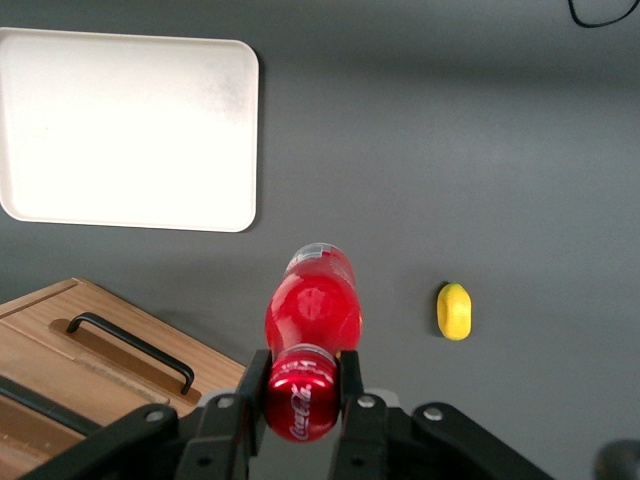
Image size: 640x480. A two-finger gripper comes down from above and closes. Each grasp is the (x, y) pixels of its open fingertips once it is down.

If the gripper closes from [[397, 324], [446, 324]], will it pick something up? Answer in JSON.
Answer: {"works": false, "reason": "finger_hits_object"}

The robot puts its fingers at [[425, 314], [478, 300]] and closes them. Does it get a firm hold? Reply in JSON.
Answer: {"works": true}

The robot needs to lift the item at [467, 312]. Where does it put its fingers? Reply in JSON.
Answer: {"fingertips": [[428, 309], [476, 312]]}

